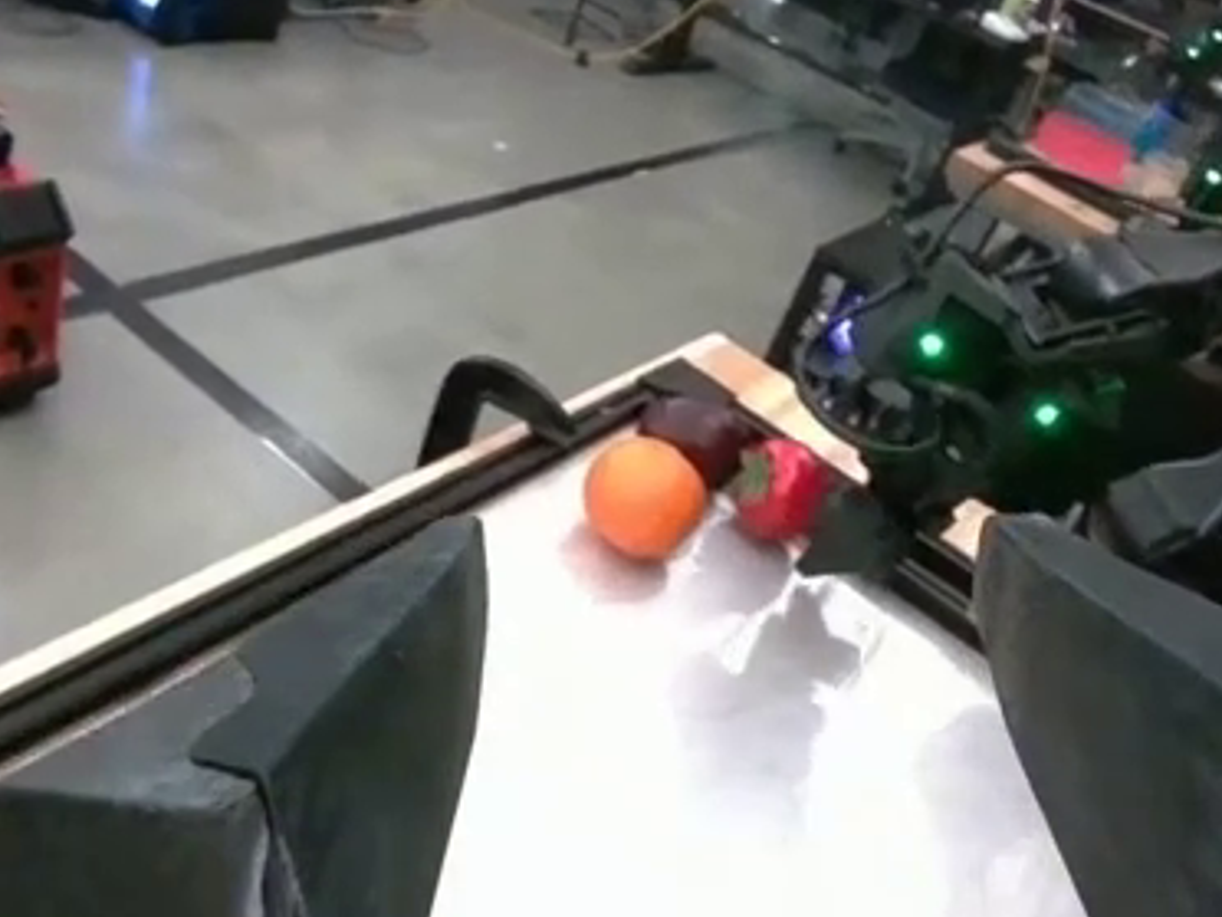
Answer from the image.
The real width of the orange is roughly 0.073m.
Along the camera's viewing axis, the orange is 0.647m out.
